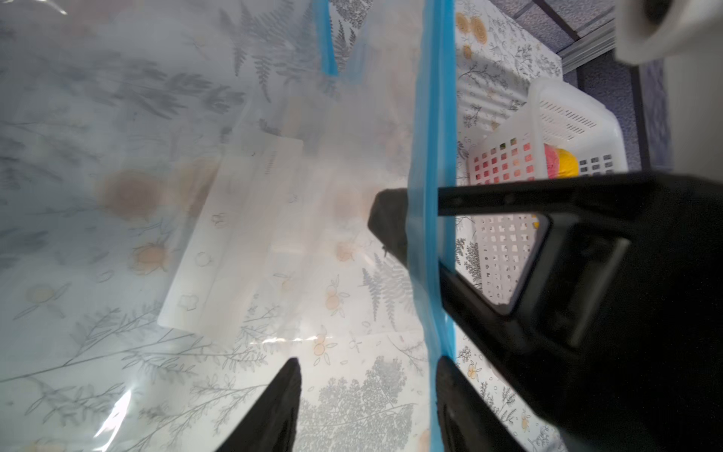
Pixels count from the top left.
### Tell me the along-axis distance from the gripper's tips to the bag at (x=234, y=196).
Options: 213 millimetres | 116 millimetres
116 millimetres

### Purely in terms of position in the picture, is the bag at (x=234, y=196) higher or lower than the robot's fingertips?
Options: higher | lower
higher

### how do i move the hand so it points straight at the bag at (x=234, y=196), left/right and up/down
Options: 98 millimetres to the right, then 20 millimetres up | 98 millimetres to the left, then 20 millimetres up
98 millimetres to the left, then 20 millimetres up

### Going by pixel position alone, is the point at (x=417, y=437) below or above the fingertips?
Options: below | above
below

